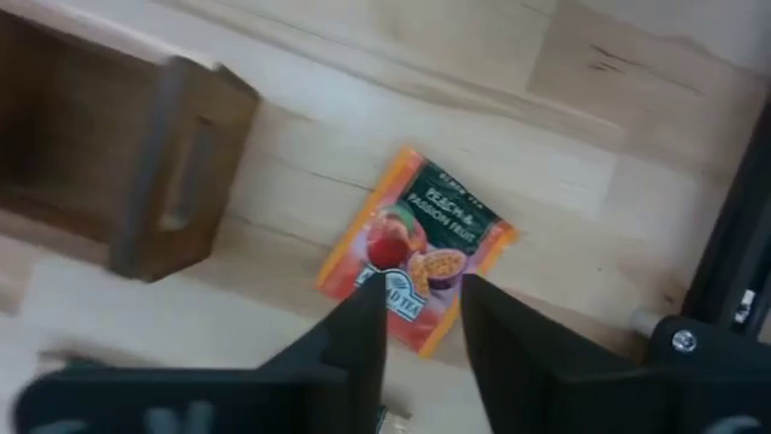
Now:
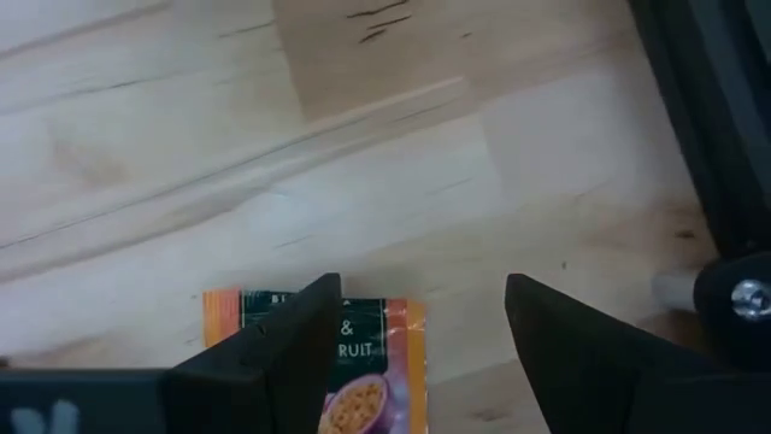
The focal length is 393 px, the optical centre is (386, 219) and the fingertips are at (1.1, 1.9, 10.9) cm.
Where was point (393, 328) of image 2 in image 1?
[490, 238]
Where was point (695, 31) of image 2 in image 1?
[761, 201]
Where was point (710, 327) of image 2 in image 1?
[653, 344]
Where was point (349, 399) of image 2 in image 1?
[442, 257]
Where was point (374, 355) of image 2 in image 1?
[471, 243]
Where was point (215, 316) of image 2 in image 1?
[402, 163]
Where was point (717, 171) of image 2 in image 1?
[711, 277]
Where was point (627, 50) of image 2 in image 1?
[718, 183]
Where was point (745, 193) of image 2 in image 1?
[715, 295]
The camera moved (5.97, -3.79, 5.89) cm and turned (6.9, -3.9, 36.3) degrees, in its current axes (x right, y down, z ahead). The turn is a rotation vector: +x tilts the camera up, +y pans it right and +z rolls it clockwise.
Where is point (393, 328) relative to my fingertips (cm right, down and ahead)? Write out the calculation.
Same point in image 1: (490, 238)
Lens distortion: small
With the camera's turn undone = (490, 238) rotated by (-6.9, 3.9, -36.3) degrees = (523, 208)
Parallax in x = 523 − 393 = 130 px
Pixels from centre = 523 − 386 = 137 px
Depth = (focal length × move right − pixels from centre × move ahead) ÷ parallax = (393 × 5.97 − 137 × 5.89) ÷ 130 = (2346.21 − 806.93) ÷ 130 = 1539.28 ÷ 130 = 11.8 cm
Right of the camera = (x − centre x) × depth ÷ focal length = (393 − 386) × 11.8 ÷ 393 = 0.2 cm
Down from the camera = (y − centre y) × depth ÷ focal length = (328 − 219) × 11.8 ÷ 393 = 3.3 cm
From the fingertips = (right, down, depth) − fingertips = (0.2, 3.3, 11.8) − (1.1, 1.9, 10.9) = (-0.9, 1.4, 0.9) cm
Between the fingers? maybe
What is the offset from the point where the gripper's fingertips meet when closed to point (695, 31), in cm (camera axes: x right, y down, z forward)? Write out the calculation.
Same point in image 1: (761, 201)
Lens distortion: small
With the camera's turn undone = (761, 201) rotated by (-6.9, 3.9, -36.3) degrees = (726, 12)
Parallax in x = 726 − 695 = 31 px
Pixels from centre = 726 − 386 = 340 px
Depth = (focal length × move right − pixels from centre × move ahead) ÷ parallax = (393 × 5.97 − 340 × 5.89) ÷ 31 = (2346.21 − 2002.6) ÷ 31 = 343.61 ÷ 31 = 11.1 cm
Right of the camera = (x − centre x) × depth ÷ focal length = (695 − 386) × 11.1 ÷ 393 = 8.7 cm
Down from the camera = (y − centre y) × depth ÷ focal length = (31 − 219) × 11.1 ÷ 393 = -5.3 cm
From the fingertips = (right, down, depth) − fingertips = (8.7, -5.3, 11.1) − (1.1, 1.9, 10.9) = (7.6, -7.2, 0.2) cm
Between the fingers? no
